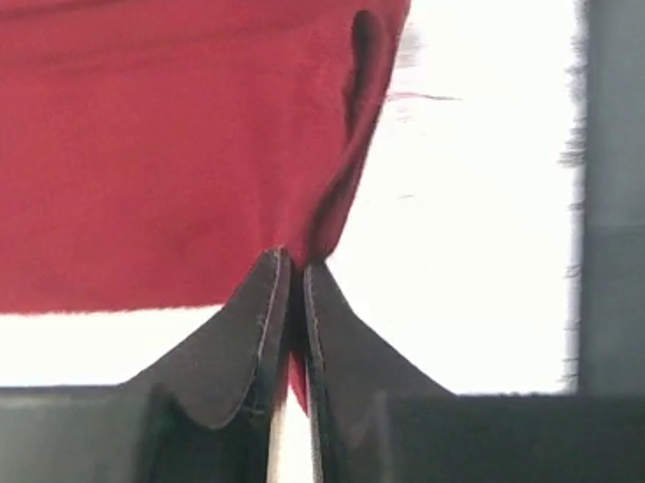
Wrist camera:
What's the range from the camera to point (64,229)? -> About 26.4 centimeters.
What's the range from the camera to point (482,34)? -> About 23.3 centimeters.
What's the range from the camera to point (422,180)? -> About 24.7 centimeters.
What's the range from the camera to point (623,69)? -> About 23.2 centimeters.
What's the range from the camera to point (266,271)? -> About 12.9 centimeters.
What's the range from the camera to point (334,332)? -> About 9.9 centimeters.
